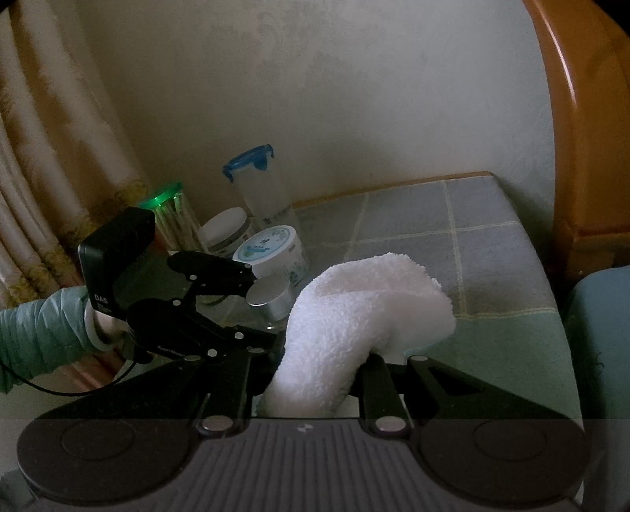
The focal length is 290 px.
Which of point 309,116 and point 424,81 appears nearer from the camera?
point 424,81

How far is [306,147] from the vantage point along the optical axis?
541 millimetres

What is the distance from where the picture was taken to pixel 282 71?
45.5 centimetres

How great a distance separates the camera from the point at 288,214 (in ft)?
1.52

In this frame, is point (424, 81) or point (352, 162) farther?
point (352, 162)

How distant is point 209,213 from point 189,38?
1.435 ft

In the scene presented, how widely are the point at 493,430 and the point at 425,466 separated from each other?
19 millimetres

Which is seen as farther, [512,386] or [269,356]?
[512,386]

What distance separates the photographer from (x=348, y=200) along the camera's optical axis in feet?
1.81

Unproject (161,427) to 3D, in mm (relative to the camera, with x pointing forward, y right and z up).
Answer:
(51, -30, -33)

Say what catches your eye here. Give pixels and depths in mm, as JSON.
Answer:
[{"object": "white cream tub", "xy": [274, 252], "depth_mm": 373}, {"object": "green-lidded tube", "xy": [173, 213], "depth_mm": 354}, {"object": "white-lidded jar", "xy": [226, 232], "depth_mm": 462}, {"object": "blue-lidded bottle", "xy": [260, 189], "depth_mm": 429}, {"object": "folded white towel", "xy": [354, 315], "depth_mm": 99}, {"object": "nightstand", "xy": [453, 240], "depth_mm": 339}]

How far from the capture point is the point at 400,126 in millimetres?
464

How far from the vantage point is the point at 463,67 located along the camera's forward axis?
354mm

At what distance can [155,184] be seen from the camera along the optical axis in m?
0.70

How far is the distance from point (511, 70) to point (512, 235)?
311mm

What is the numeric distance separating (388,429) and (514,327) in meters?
0.23

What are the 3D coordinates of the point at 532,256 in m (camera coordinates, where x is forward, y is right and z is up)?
(0.260, 0.256, 0.019)

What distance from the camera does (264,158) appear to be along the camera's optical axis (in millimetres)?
404
